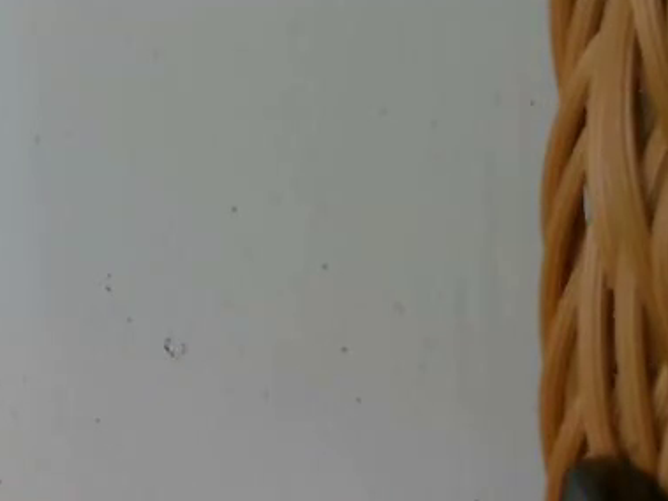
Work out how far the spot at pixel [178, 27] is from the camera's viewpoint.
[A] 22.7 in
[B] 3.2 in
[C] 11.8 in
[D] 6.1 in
[D]
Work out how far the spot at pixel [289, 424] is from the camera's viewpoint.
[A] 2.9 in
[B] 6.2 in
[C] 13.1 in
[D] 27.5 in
[B]
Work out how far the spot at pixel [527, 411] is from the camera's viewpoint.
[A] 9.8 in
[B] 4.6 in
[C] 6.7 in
[C]
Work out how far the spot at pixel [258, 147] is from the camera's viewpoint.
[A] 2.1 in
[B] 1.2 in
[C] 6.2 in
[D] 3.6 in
[C]
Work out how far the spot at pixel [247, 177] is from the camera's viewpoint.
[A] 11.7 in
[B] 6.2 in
[B]
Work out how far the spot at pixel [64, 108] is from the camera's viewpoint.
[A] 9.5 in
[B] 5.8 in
[B]
